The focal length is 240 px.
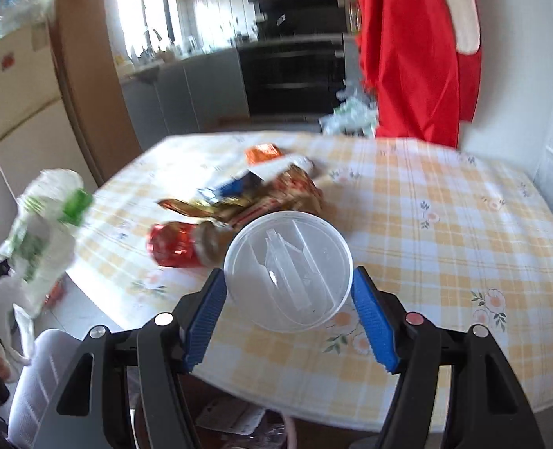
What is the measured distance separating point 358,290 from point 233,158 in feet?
1.723

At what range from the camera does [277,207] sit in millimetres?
307

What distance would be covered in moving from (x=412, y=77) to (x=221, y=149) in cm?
52.2

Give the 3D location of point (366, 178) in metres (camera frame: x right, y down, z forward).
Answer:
(0.172, -0.087, 0.433)

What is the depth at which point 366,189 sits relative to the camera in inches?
16.12

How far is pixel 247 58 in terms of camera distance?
1715 millimetres

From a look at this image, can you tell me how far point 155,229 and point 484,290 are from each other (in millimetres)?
465

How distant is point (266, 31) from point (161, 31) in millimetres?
1306

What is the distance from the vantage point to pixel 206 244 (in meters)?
0.308

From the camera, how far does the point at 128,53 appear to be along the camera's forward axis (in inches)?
59.02

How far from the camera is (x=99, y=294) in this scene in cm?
31.1

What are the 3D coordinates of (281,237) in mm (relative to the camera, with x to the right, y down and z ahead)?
(3, 7, 132)

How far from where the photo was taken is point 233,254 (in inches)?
4.99

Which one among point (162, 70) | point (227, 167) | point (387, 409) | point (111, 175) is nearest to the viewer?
point (387, 409)

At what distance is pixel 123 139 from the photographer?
45.00 inches

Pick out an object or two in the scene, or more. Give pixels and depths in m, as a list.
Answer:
- red can (175, 245): 0.322 m

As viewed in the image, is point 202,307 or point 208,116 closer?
point 202,307

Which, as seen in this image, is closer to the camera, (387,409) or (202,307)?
(202,307)
